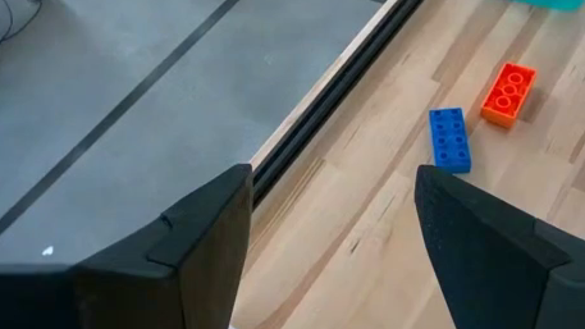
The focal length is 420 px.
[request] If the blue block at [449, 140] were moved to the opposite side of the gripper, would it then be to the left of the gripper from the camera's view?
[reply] yes
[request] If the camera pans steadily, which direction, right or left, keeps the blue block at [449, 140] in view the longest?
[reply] right
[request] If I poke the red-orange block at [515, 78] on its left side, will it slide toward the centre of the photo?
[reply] no
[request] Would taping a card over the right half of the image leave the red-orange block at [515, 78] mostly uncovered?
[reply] no
